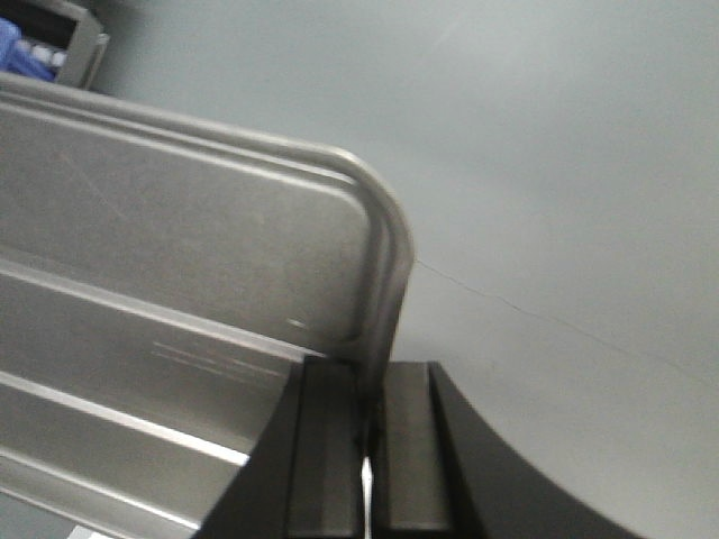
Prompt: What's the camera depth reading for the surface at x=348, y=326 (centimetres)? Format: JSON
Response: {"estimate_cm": 11.4}

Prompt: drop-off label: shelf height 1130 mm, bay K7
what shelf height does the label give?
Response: 1130 mm

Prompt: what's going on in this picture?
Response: a shiny grey metal object with a rounded corner and raised ridges sits on a plain grey surface, with dark gripper fingers reaching in from the bottom edge.

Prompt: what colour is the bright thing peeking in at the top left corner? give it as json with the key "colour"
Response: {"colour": "blue"}

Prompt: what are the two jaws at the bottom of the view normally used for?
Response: grabbing and picking things up

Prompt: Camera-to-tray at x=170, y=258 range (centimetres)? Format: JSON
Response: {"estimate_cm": 11.9}

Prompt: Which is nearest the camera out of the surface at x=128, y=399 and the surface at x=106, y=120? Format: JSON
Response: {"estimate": "surface at x=106, y=120"}

